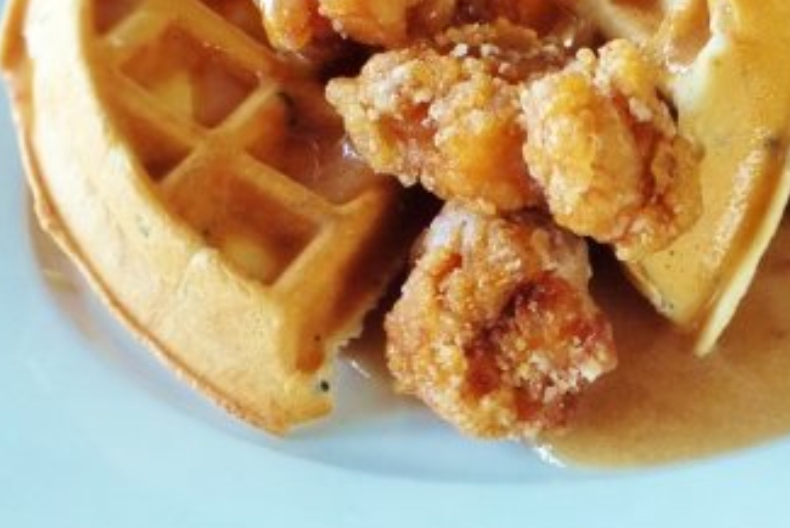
Operator: The fried chicken in background at (499, 324) width?
Robot: Roughly 44 millimetres.
Operator: Find the depth of the fried chicken in background at (499, 324).
Robot: Close to 442 millimetres.
